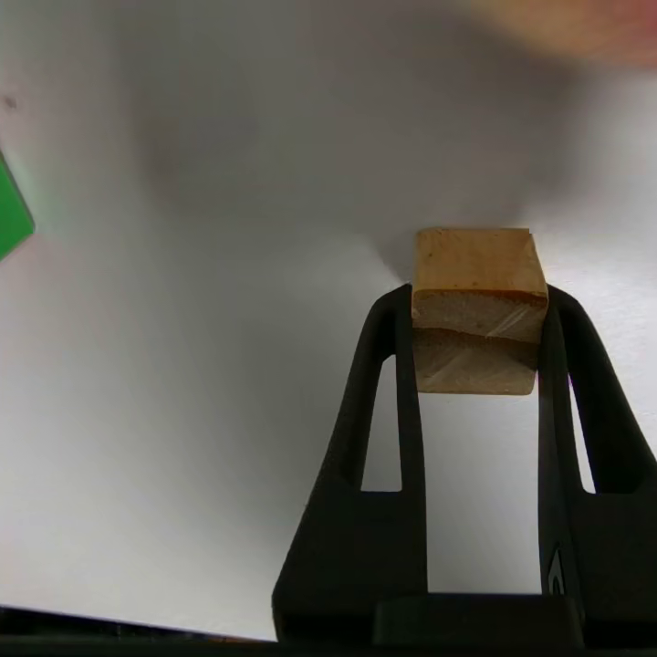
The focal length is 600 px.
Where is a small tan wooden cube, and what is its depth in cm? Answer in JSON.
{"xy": [479, 286], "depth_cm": 11.8}
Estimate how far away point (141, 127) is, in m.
0.133
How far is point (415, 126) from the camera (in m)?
0.134
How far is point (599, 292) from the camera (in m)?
0.158
